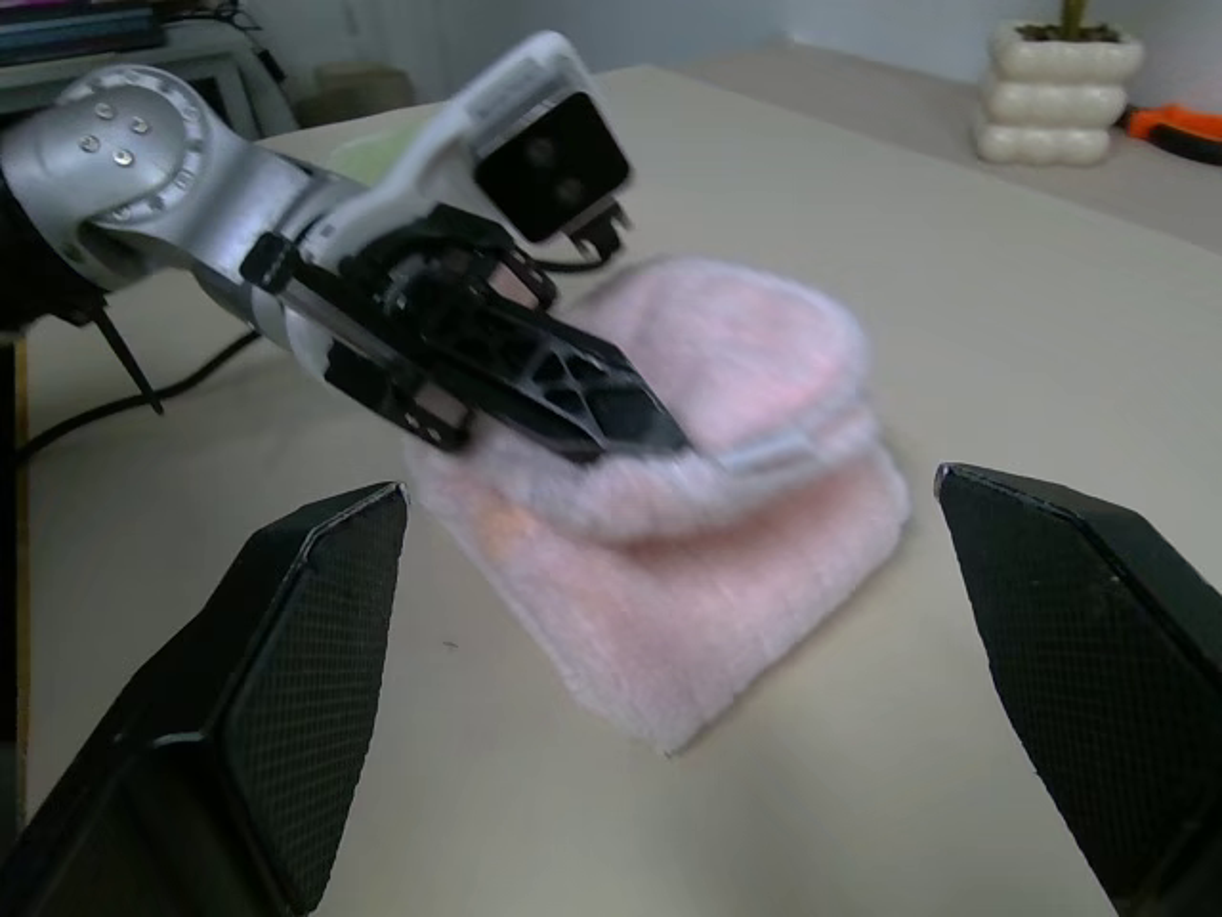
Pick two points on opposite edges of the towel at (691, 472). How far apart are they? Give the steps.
Real span ~ 13.7 cm
Edge pixels: (518, 619), (860, 330)
Apparent span = sqrt((860 - 518)**2 + (619 - 330)**2) = 448 px
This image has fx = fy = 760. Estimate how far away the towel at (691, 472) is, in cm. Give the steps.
Depth = focal length * real span / apparent span = 760 * 13.7 / 448 = 23.2 cm
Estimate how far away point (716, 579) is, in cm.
23.0
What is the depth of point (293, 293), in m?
0.172
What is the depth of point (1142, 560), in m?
0.068
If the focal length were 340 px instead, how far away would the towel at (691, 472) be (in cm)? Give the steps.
Depth = focal length * real span / apparent span = 340 * 13.7 / 448 = 10.4 cm
